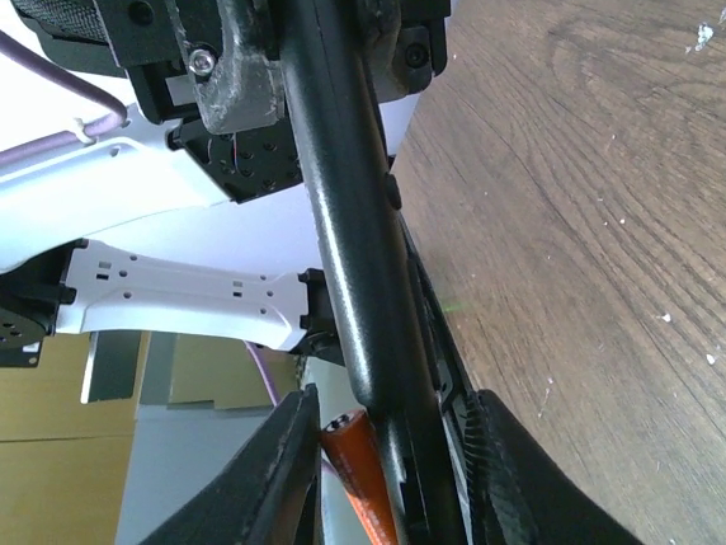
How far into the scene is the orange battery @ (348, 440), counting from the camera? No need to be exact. approx. 0.09m
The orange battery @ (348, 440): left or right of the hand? left
